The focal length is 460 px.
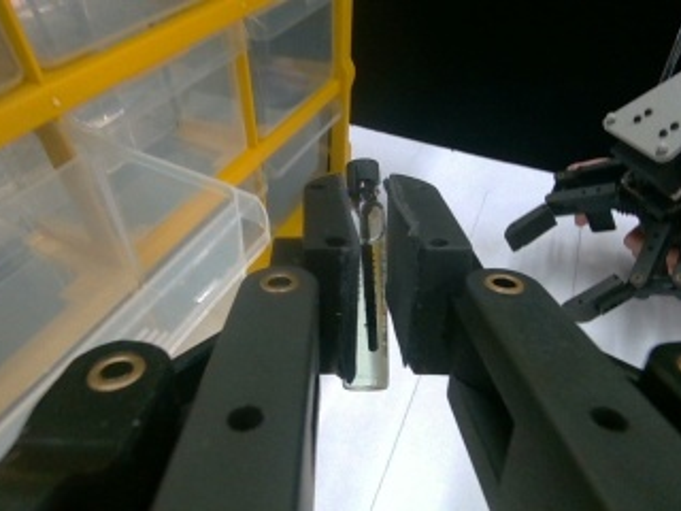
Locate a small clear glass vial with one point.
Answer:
(369, 320)

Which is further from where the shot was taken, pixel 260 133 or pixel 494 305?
pixel 260 133

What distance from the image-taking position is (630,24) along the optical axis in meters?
0.838

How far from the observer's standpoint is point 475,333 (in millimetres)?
75

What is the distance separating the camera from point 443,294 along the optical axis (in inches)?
3.45

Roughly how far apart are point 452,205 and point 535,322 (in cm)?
40.3

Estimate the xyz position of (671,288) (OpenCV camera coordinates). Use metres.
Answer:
(0.208, 0.021, 0.291)

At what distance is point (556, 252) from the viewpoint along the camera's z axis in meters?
0.420

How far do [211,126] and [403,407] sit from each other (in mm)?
217

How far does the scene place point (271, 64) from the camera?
0.303 meters

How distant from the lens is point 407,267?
3.58 inches

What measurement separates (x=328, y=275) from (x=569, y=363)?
43mm

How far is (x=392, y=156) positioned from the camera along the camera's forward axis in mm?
517

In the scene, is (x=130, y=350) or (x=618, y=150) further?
(x=618, y=150)

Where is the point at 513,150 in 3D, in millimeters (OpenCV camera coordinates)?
(400, -243, 1069)

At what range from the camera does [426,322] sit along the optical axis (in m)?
0.090

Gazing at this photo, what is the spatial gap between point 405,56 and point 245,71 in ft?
2.866

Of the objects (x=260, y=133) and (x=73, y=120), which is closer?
(x=73, y=120)

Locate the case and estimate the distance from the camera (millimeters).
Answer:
[43,101], 167 millimeters
